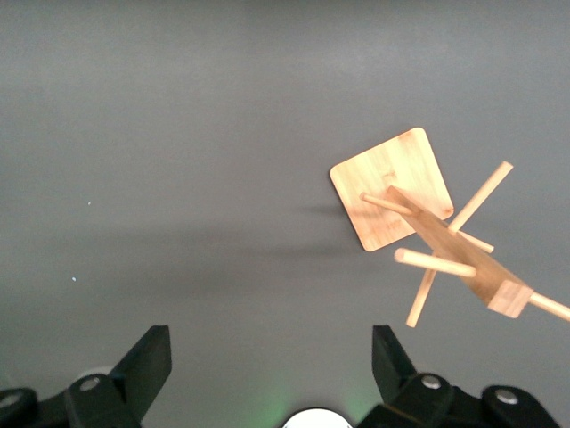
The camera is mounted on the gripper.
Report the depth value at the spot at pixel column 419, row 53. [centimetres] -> Approximately 51 centimetres.
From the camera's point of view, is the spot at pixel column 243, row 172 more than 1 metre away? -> No.
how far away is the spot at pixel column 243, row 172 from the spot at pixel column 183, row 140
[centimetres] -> Approximately 11 centimetres.
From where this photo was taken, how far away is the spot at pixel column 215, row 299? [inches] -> Approximately 25 inches.
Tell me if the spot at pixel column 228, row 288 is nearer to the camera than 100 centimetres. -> Yes.
